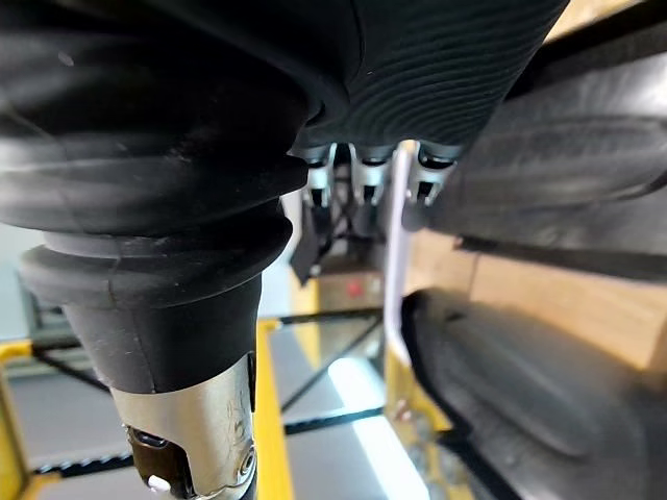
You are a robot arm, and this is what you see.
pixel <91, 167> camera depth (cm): 5.1
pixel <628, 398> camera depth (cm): 18.1
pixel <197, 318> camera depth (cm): 7.3
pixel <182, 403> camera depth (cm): 8.6
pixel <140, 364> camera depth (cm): 7.6
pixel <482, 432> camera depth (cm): 28.0
